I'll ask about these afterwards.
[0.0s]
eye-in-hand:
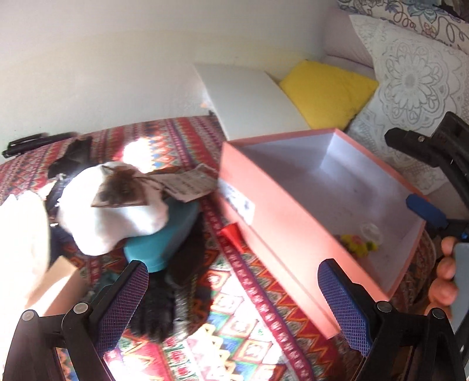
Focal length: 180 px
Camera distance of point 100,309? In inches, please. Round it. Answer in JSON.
{"answer_in": 2}
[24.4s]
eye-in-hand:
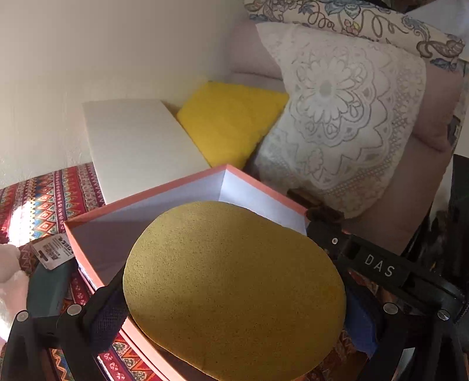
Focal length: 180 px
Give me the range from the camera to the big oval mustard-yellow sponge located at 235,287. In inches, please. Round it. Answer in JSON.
{"answer_in": 3}
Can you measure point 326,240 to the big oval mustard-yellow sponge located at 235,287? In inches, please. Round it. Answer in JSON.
{"answer_in": 5}
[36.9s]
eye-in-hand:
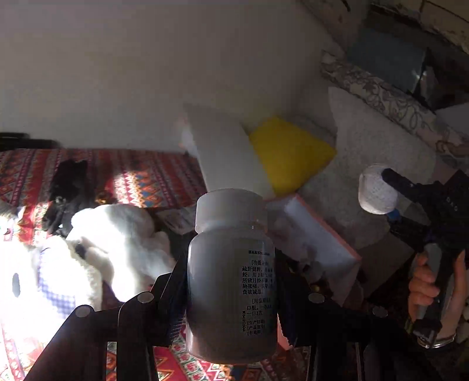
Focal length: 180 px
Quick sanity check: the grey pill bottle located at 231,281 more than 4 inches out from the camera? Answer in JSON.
{"answer": false}
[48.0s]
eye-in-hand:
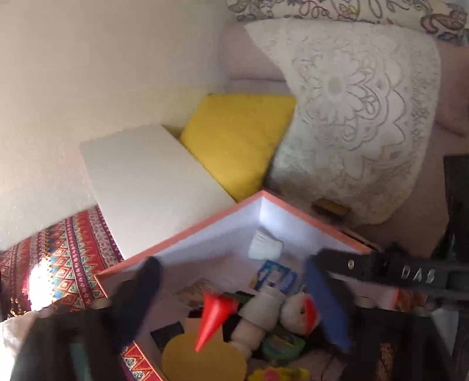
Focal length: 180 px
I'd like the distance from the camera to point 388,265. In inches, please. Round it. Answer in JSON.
{"answer_in": 4}
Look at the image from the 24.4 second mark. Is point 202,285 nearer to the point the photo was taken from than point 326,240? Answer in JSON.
{"answer": true}
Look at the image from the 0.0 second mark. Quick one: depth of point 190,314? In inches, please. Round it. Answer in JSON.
{"answer_in": 9}
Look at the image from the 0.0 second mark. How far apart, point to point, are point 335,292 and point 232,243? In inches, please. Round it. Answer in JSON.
{"answer_in": 11}
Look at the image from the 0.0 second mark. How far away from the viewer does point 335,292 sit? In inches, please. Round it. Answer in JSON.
{"answer_in": 3}
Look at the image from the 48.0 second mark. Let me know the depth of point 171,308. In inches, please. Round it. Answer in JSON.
{"answer_in": 12}
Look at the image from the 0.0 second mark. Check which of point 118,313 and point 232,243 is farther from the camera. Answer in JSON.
{"answer": "point 232,243"}
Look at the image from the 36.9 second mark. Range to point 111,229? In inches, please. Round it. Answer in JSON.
{"answer_in": 10}
